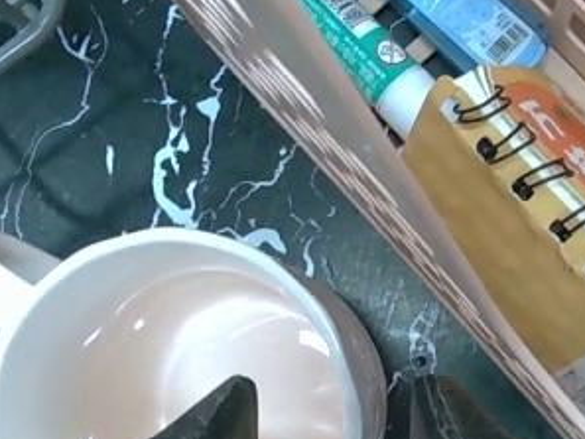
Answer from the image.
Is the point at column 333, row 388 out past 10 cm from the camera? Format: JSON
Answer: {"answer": true}
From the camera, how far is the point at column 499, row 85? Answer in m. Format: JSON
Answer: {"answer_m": 0.181}
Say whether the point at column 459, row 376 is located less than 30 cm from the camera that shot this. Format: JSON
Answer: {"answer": true}
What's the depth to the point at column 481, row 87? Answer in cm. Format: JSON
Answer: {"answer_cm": 17.8}
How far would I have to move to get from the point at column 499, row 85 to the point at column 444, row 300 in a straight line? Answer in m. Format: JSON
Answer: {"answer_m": 0.083}
